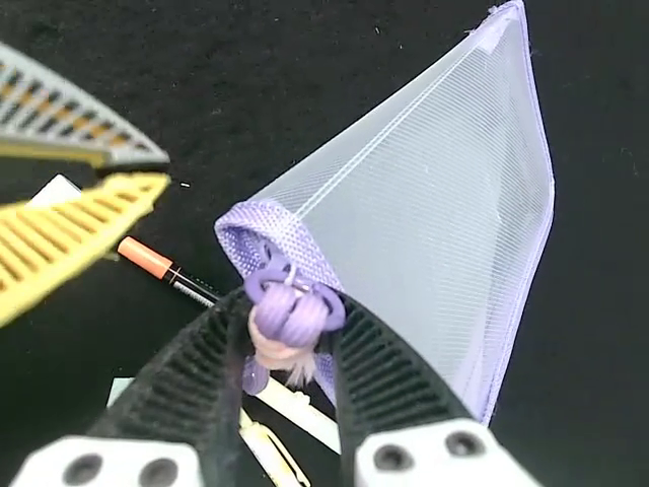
Input: Estimate the distance between the camera and the spot at (257, 407). (Unit: millimeters) A rough figure will do.
Output: 242 millimeters
Input: Estimate the distance between the camera and the spot at (279, 123). (Unit: millimeters) A rough figure will do.
Output: 253 millimeters
Input: Estimate the distance between the camera and the spot at (382, 406). (Unit: millimeters) A rough figure will do.
Output: 90 millimeters
Input: Estimate the distance between the camera and the spot at (290, 183). (Unit: millimeters) A rough figure will do.
Output: 253 millimeters
Input: Estimate the distance between the camera and the spot at (126, 332). (Unit: millimeters) A rough figure will do.
Output: 231 millimeters
Input: Estimate the distance between the camera and the spot at (369, 328). (Unit: millimeters) A rough figure will do.
Output: 110 millimeters
